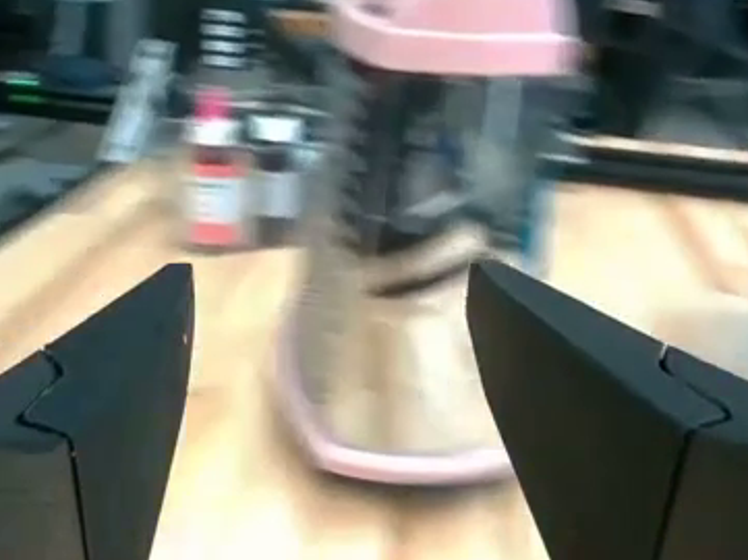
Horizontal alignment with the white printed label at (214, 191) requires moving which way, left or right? In the photo, the white printed label at (214, 191) is found to the left of the gripper.
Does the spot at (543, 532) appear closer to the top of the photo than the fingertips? No.
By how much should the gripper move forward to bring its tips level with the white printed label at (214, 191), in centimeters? Along the gripper's pointing direction, the white printed label at (214, 191) lies ahead of the fingertips by 36.0 cm.
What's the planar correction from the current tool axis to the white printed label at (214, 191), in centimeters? The alignment correction needed for the white printed label at (214, 191) in the gripper's own frame is 6.1 cm to the left and 12.2 cm down.
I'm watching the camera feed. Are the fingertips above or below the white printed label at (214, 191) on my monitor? In the 2D image, the fingertips are below the white printed label at (214, 191).
